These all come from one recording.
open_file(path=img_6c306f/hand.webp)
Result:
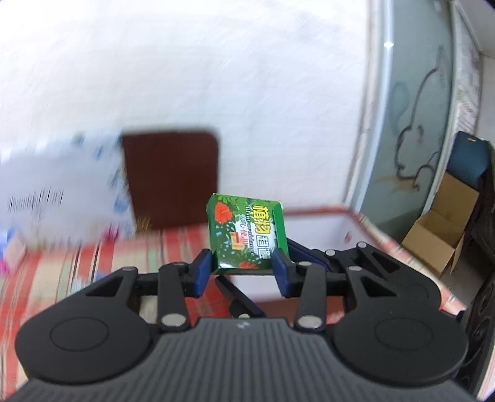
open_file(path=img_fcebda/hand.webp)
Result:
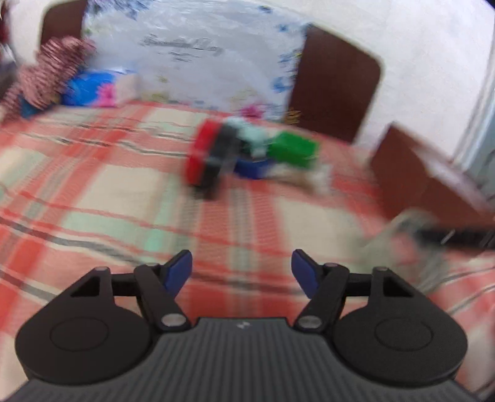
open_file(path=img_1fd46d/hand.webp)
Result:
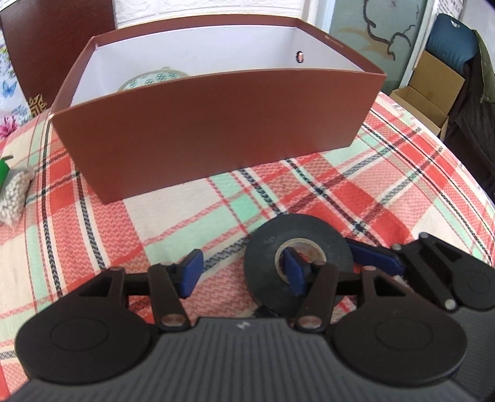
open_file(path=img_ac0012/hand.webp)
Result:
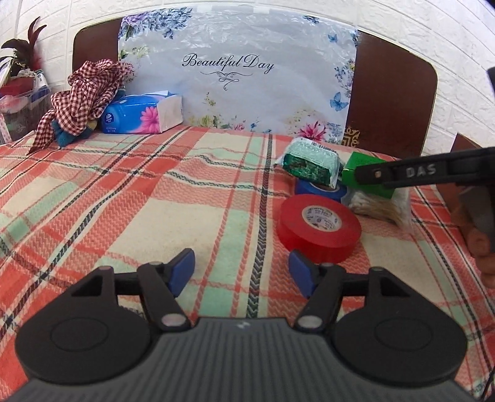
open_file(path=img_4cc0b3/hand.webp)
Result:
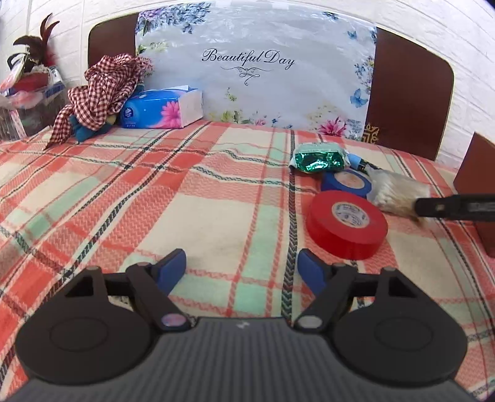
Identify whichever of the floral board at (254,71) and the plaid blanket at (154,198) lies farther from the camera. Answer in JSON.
{"result": "floral board"}
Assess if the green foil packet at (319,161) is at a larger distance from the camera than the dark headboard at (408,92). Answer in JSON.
{"result": false}
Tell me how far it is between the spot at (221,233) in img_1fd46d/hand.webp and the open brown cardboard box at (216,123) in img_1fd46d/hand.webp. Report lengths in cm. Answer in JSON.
{"result_cm": 8.5}
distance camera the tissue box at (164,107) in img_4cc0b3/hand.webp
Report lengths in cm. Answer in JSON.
{"result_cm": 35.9}
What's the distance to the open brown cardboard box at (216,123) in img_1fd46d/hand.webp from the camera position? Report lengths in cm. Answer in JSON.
{"result_cm": 16.3}
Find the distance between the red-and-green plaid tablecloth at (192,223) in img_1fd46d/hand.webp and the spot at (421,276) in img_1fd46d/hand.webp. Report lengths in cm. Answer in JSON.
{"result_cm": 17.4}
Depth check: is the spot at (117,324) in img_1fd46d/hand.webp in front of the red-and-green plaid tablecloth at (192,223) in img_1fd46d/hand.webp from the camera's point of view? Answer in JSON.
{"result": true}
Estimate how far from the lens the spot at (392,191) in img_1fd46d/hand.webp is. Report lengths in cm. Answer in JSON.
{"result_cm": 21.5}
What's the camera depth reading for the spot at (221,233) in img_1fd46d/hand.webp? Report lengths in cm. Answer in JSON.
{"result_cm": 18.2}
